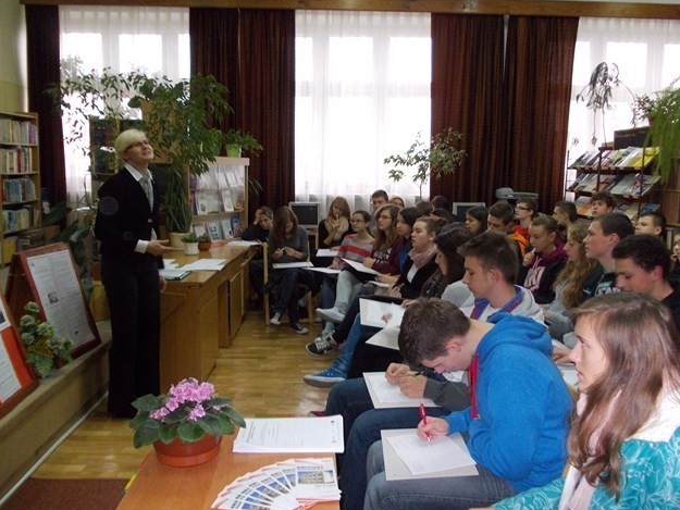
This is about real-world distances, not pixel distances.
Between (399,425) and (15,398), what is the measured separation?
1.70 meters

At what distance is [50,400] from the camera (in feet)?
9.69

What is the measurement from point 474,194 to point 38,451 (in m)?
6.01

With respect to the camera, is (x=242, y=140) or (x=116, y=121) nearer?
(x=116, y=121)

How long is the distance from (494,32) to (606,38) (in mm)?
1409

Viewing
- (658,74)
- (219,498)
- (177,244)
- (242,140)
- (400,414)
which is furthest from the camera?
(658,74)

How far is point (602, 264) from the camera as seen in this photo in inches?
127

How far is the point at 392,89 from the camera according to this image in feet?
24.7

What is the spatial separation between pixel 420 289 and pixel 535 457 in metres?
2.30

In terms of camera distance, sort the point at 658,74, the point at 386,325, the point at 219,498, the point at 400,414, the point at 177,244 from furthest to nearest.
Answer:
the point at 658,74, the point at 177,244, the point at 386,325, the point at 400,414, the point at 219,498

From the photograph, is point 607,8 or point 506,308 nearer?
point 506,308

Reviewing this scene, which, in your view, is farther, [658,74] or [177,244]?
[658,74]

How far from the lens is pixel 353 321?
4.22 m

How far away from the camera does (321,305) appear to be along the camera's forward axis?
213 inches

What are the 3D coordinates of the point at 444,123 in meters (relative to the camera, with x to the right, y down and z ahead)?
(1.30, -1.64, 7.57)

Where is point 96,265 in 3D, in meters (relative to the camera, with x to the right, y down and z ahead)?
(-1.62, 0.07, 4.04)

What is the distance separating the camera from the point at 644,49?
7.53m

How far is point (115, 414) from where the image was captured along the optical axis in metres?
3.37

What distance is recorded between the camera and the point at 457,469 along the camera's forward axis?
5.56 ft

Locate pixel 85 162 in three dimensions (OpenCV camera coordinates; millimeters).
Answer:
(-3112, -1131, 7410)

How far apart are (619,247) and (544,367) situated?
1070 millimetres

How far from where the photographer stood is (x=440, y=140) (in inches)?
294

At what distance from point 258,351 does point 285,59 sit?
13.4ft
